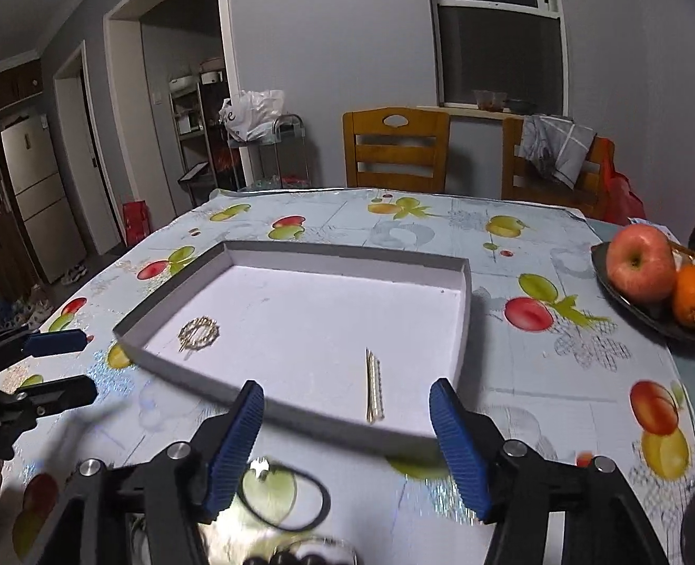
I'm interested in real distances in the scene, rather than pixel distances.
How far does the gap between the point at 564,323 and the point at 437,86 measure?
1.148 metres

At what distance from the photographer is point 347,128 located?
1.184 m

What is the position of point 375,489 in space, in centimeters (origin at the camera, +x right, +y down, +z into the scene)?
(1.7, 11.8, 15.9)

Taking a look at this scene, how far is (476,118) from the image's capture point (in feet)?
3.526

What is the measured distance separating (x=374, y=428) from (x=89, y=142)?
12.295 feet

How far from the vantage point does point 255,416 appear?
0.104 metres

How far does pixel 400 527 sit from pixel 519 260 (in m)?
0.333

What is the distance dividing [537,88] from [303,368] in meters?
1.383

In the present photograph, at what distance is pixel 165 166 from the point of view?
2.212 m

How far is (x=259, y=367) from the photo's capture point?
0.249 metres

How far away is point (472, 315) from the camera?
0.286m

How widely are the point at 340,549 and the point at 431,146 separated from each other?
1219 mm

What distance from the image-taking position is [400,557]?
121mm

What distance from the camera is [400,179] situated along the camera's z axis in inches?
46.74

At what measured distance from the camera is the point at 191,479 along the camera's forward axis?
6.4 cm

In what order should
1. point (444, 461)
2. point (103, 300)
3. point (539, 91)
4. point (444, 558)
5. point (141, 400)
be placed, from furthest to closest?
point (539, 91) → point (103, 300) → point (141, 400) → point (444, 461) → point (444, 558)

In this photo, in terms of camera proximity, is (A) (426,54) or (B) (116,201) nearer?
(A) (426,54)

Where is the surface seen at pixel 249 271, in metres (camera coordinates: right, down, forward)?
(-0.120, -0.015, 0.387)

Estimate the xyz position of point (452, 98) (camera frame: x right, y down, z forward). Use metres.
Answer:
(0.429, -0.766, 1.137)

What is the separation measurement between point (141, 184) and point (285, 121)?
157.2cm

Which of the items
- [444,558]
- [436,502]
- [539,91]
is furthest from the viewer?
[539,91]

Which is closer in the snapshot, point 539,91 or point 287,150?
point 539,91

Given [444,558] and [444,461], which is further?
[444,461]
